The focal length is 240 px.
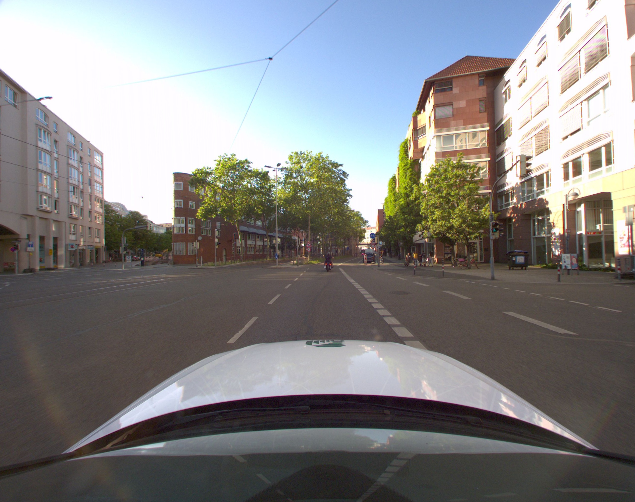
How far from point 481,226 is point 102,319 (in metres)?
23.5

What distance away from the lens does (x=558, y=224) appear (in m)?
18.3

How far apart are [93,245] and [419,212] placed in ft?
170

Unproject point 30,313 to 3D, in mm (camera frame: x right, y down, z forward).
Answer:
(-7627, 1641, 6220)

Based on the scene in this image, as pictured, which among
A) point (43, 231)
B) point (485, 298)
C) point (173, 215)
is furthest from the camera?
point (173, 215)

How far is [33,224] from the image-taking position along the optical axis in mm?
28276

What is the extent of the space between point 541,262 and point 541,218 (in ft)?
14.5

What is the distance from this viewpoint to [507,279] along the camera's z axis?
12303mm

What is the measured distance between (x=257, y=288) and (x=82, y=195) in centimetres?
4622

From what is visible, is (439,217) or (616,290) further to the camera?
(439,217)

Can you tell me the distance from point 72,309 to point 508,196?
115 feet

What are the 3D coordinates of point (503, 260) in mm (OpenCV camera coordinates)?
(20346, 1232, 26693)

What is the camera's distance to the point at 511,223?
26.1 meters

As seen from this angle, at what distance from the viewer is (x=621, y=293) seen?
25.0ft

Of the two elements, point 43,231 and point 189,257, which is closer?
point 43,231

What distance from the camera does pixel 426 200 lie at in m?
24.0

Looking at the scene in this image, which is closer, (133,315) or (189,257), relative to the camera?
(133,315)

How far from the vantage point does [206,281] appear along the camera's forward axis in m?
12.7

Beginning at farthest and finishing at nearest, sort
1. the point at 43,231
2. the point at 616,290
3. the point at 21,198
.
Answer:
the point at 43,231 > the point at 21,198 > the point at 616,290

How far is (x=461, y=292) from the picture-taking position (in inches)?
324

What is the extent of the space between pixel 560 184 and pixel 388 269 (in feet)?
46.9

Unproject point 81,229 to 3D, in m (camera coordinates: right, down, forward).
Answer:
(-38.01, -3.19, 37.60)

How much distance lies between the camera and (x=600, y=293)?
7767mm
